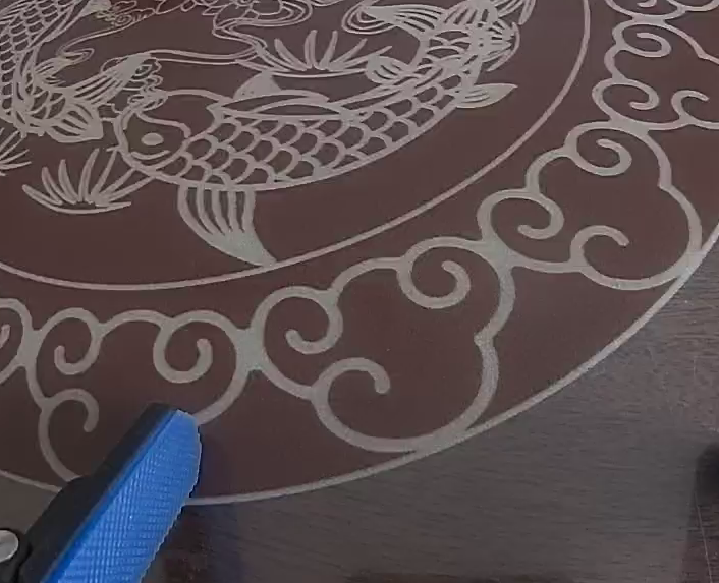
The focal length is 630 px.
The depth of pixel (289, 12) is 7.7 inches.
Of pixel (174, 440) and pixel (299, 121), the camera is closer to pixel (174, 440).
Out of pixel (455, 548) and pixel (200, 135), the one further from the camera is pixel (200, 135).
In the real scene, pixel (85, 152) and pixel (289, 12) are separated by 3.2 inches, point to point.
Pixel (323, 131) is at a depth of 6.4 inches.
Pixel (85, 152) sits 6.8 inches from the camera.
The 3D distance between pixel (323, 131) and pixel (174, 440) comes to 3.5 inches.
